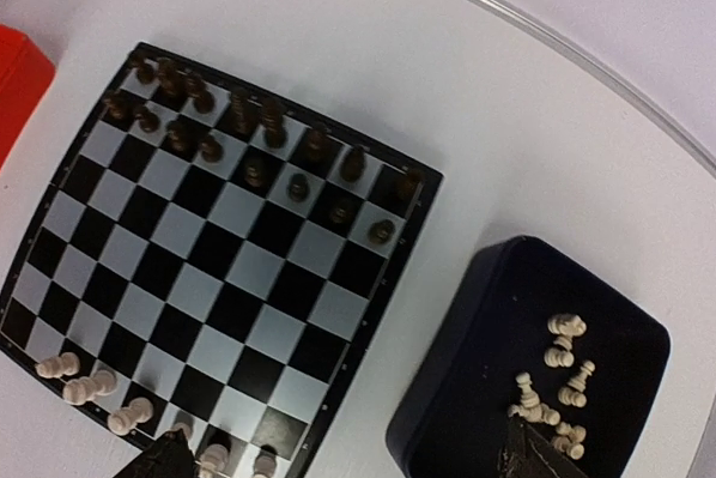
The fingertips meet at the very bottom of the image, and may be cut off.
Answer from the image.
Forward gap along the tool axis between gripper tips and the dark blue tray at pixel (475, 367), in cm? Still 16.4 cm.
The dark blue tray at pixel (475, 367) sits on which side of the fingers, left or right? I'd say right.
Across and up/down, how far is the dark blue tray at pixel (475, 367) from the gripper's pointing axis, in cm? You'd move 10.2 cm right and 12.7 cm down.
